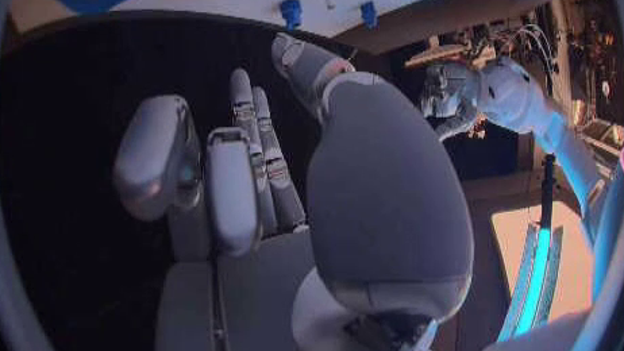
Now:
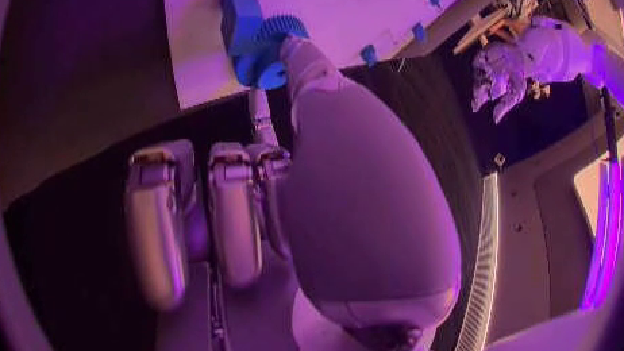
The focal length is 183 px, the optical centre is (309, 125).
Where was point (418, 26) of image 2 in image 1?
[368, 5]
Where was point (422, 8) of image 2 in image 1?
out of view
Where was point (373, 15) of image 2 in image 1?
out of view
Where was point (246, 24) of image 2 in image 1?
moved
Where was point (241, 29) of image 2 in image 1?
moved
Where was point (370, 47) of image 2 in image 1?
[296, 3]
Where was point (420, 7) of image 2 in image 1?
out of view
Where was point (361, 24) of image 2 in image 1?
out of view
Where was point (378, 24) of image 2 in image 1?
out of view
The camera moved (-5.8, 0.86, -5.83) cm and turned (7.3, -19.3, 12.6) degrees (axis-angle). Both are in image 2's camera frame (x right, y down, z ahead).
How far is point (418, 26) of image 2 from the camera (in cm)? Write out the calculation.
Same point in image 1: (368, 5)
Lens distortion: too large to triangulate
Estimated depth ≈ 25.1 cm
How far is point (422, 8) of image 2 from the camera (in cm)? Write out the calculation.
Same point in image 1: out of view, so can't triangulate
Estimated depth ≈ 20.7 cm
